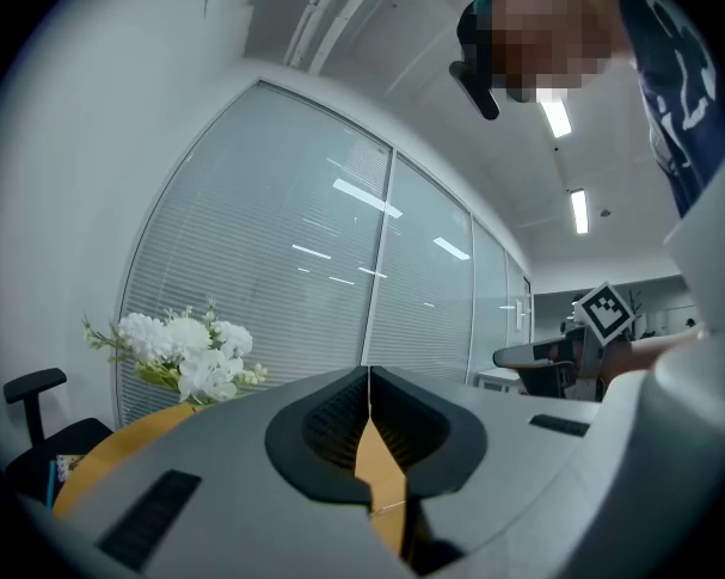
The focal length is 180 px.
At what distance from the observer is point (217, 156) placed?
572 millimetres

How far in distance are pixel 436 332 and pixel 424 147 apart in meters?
1.606

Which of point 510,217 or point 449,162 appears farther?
point 510,217

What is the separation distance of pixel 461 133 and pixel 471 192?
0.880 meters

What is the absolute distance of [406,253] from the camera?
1.073 metres

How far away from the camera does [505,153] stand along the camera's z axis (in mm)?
1611

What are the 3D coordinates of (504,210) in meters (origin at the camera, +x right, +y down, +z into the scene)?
(2.238, -1.232, 2.240)

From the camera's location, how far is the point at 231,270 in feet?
2.026

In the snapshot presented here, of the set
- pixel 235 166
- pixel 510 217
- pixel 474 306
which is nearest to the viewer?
pixel 235 166

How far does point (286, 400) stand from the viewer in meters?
0.069

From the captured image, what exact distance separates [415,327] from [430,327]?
0.490 feet

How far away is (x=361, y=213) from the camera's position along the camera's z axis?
0.935 m

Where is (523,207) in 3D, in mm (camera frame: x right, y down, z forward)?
(2730, -1381, 2250)

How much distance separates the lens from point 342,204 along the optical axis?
34.69 inches

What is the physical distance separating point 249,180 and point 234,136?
0.288 metres

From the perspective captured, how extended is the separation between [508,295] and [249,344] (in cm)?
273.8

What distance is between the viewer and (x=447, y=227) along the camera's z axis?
4.376 feet

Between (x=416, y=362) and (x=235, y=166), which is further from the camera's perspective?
(x=416, y=362)

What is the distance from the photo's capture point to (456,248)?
1379 mm

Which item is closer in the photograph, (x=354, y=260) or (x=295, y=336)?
(x=295, y=336)

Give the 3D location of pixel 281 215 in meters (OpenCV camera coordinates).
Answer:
(-0.361, -0.326, 0.725)

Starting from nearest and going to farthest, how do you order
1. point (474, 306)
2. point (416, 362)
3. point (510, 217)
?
point (416, 362) < point (474, 306) < point (510, 217)

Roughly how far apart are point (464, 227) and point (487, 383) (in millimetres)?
1441
